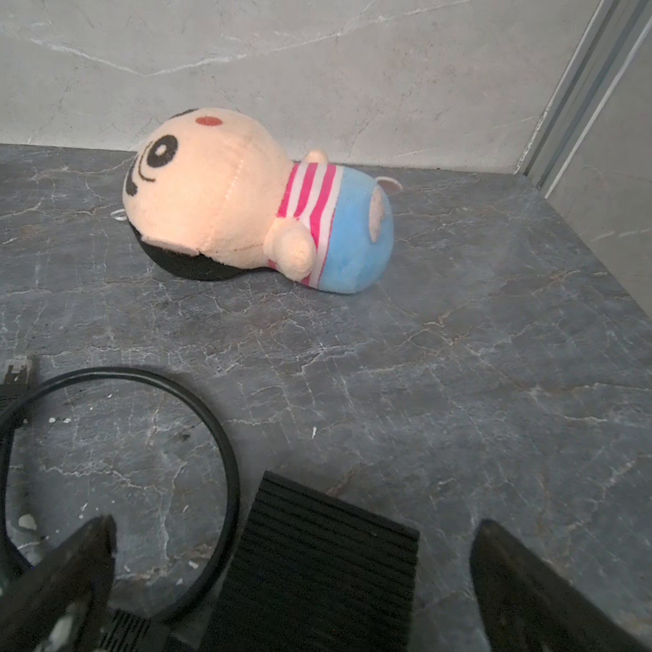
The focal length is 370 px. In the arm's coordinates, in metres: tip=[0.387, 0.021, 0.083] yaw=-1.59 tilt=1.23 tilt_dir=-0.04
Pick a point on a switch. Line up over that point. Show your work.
Switch: pixel (320, 569)
Going straight down, the gripper lands at: (281, 579)
Error right in the image ≈ 0.014 m
Error up in the image ≈ 0.003 m
Image right, in the arm's axes = (cos(yaw), sin(yaw)) = (cos(-1.59), sin(-1.59)) = (-0.019, -1.000)
Image up, in the arm's axes = (-sin(yaw), cos(yaw)) = (1.000, -0.019)
Move = error right × image right + error up × image up = 0.014 × (-0.019, -1.000) + 0.003 × (1.000, -0.019) = (0.003, -0.014) m
Target = tip + move = (0.387, 0.021) + (0.003, -0.014) = (0.390, 0.007) m
Distance to move = √(0.003² + (-0.014)²) = 0.014 m
Lined up before moving (within 0.02 m)? 0.014 < 0.02, so yes
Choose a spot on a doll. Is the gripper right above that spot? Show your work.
Doll: pixel (225, 191)
Going straight down, the gripper lands at: (281, 579)
Error right in the image ≈ -0.036 m
Error up in the image ≈ 0.159 m
Image right, in the arm's axes = (cos(yaw), sin(yaw)) = (cos(-1.59), sin(-1.59)) = (-0.019, -1.000)
Image up, in the arm's axes = (-sin(yaw), cos(yaw)) = (1.000, -0.019)
Move = error right × image right + error up × image up = -0.036 × (-0.019, -1.000) + 0.159 × (1.000, -0.019) = (0.160, 0.033) m
Target = tip + move = (0.387, 0.021) + (0.160, 0.033) = (0.547, 0.054) m
Distance to move = √(0.160² + 0.033²) = 0.163 m
Lined up (within 0.02 m)? 0.163 ≥ 0.02, so no
